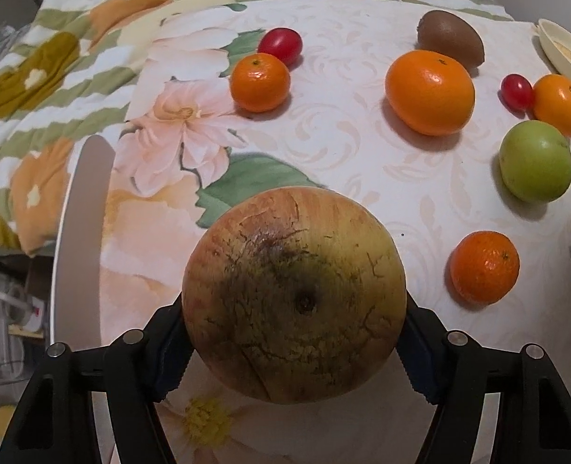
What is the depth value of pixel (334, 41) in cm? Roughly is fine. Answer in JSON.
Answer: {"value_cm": 20}
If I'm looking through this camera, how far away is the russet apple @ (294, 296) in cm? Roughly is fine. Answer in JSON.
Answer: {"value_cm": 7}
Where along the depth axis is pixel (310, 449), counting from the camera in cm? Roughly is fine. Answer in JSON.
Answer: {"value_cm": 10}
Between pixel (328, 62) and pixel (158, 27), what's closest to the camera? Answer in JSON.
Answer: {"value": "pixel (328, 62)"}
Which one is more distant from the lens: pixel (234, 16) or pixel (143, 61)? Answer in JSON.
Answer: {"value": "pixel (143, 61)"}
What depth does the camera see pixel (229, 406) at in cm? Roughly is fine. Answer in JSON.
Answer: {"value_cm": 11}
